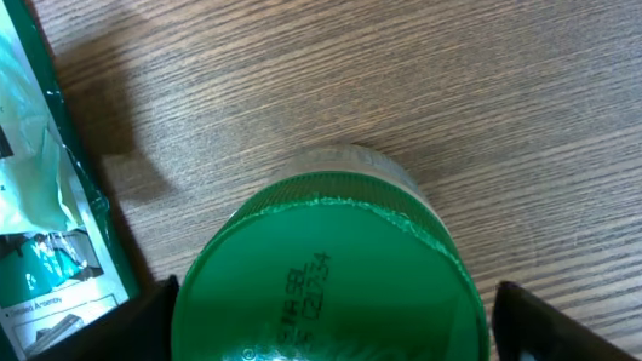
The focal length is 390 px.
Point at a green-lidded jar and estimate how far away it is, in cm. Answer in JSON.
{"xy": [328, 290], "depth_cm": 7.9}
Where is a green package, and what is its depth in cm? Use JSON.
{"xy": [18, 181], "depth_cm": 12.7}
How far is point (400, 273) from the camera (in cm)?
7.8
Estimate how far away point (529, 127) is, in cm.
15.2
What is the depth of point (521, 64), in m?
0.15
